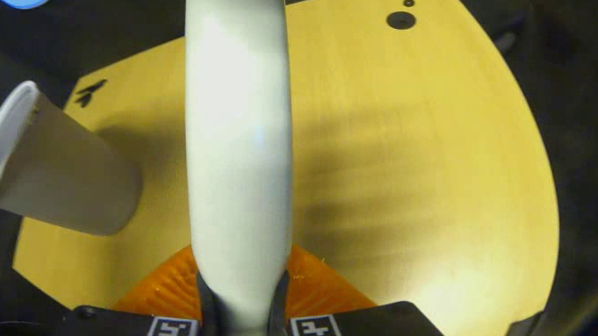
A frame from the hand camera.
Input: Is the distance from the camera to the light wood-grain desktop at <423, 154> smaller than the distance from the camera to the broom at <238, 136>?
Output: no
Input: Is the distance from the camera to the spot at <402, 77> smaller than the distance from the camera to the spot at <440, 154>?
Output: no
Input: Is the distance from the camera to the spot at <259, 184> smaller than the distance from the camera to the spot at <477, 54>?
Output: yes
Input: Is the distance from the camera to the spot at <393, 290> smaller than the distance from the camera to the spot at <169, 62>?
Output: yes
